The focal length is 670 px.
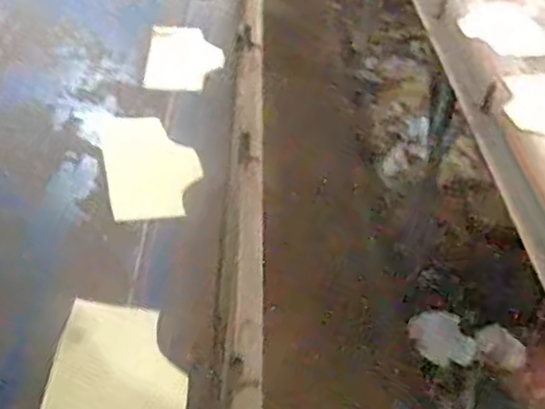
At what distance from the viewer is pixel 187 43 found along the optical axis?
67.12 inches

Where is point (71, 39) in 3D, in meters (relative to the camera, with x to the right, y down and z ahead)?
(-0.501, -0.405, 1.687)

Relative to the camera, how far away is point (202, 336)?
888 mm

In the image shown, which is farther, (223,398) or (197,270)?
(197,270)

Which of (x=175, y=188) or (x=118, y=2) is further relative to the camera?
(x=118, y=2)

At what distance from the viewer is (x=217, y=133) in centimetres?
138.8

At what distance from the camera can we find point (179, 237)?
1.07m

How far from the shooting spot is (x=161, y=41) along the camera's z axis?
67.22 inches

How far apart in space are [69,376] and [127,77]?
0.92m

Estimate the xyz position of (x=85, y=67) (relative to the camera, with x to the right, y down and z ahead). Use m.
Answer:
(-0.432, -0.310, 1.553)

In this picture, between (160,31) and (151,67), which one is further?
(160,31)

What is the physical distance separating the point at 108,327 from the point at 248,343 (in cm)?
18.9

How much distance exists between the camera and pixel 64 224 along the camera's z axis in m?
1.07

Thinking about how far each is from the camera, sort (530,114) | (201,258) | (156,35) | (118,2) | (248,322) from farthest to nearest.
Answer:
1. (118,2)
2. (156,35)
3. (530,114)
4. (201,258)
5. (248,322)

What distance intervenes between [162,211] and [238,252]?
0.613ft

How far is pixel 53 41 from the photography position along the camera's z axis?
1682mm

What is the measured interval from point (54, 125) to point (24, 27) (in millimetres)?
522

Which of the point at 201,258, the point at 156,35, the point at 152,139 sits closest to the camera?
the point at 201,258

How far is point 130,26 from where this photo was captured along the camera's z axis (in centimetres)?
178.8

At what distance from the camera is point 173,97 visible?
145.5 cm

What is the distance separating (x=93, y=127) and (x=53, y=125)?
0.08m

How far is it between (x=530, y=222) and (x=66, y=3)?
1344 mm

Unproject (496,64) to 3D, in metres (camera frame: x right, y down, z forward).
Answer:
(0.525, -0.326, 1.670)
